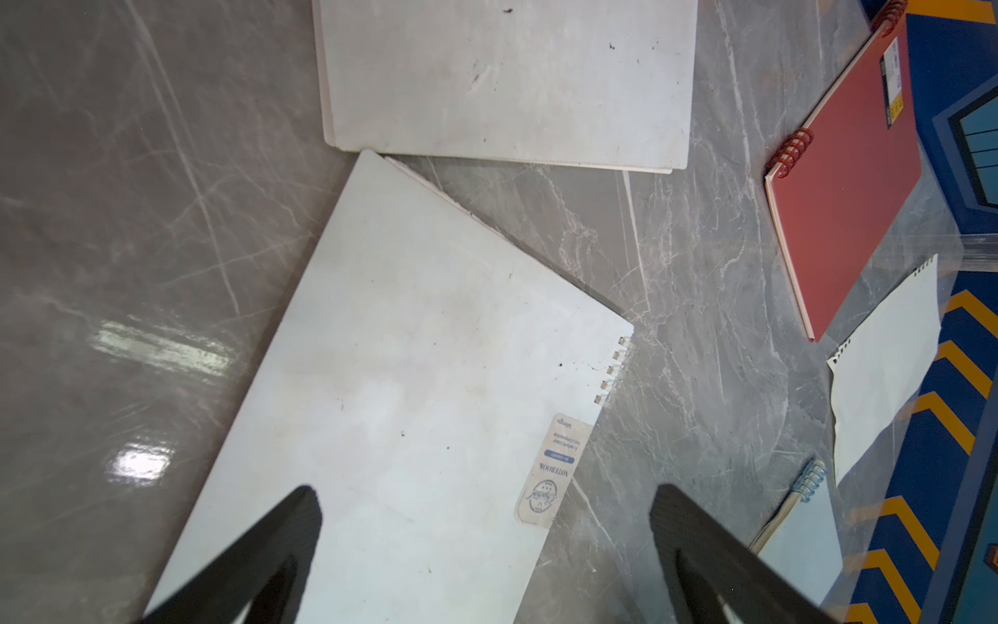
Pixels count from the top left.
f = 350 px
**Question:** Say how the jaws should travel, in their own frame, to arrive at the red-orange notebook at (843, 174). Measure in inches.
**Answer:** right by 13 / up by 2 / forward by 11

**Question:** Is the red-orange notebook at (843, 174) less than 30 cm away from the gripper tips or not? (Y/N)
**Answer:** N

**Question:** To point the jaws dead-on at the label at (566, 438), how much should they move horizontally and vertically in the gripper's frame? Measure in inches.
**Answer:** right by 2 / down by 3

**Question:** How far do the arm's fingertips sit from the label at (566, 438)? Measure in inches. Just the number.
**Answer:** 5

